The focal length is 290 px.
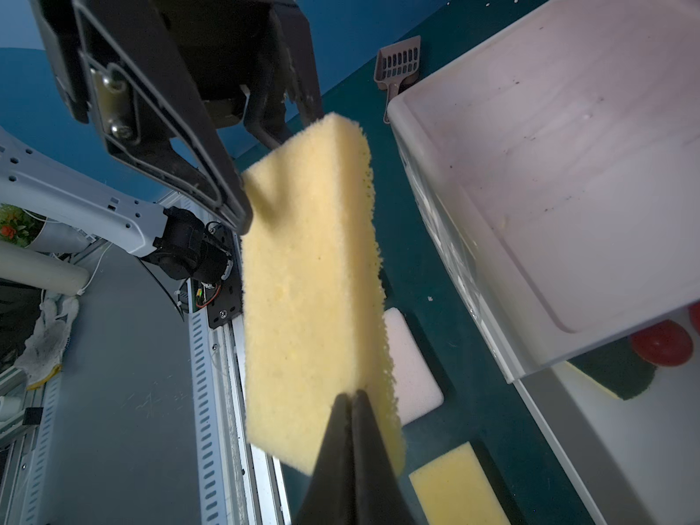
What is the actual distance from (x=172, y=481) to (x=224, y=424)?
108 millimetres

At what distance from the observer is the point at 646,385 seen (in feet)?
0.95

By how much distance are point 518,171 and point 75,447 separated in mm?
792

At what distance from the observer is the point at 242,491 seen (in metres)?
0.40

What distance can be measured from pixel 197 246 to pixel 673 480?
1.979 feet

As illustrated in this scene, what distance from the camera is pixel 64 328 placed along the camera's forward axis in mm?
683

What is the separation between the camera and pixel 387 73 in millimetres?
608

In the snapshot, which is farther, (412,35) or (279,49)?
(412,35)

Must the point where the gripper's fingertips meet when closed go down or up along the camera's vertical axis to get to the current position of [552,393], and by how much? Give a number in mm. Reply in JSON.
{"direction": "down", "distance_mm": 79}

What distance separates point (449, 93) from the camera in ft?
0.72

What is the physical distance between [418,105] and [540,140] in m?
0.09

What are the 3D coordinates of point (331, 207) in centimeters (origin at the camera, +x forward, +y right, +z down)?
(11.5, -0.7, -2.1)

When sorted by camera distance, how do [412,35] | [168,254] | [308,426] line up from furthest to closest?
[412,35], [168,254], [308,426]

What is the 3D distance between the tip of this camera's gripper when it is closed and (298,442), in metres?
0.04

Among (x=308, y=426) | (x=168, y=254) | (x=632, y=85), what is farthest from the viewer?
(x=168, y=254)

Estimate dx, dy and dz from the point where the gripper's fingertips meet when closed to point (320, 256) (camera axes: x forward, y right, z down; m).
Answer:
(0.021, -0.010, -0.050)

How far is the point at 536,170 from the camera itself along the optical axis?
17.7cm

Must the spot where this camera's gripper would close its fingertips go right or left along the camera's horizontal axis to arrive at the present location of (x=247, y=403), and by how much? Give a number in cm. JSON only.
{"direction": "left", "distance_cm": 5.1}

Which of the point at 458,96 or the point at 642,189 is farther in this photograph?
the point at 458,96

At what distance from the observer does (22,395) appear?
0.66 m

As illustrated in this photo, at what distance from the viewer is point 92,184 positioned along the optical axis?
1.178ft

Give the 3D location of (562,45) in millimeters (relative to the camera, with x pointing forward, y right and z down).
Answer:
(200, 147, -140)

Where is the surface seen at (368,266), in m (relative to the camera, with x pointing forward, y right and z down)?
(0.114, 0.007, 0.001)

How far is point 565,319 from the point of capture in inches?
5.65

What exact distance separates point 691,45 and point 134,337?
80.8 centimetres

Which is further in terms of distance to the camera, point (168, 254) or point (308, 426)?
point (168, 254)

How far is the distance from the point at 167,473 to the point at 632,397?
1.954 ft
